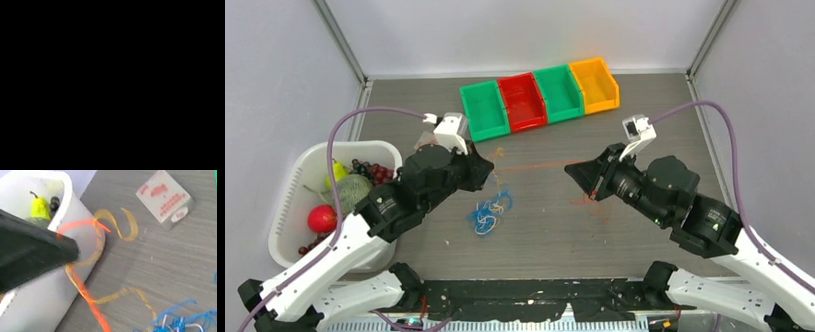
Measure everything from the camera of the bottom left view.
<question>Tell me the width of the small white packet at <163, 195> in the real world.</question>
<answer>6.9 centimeters wide.</answer>
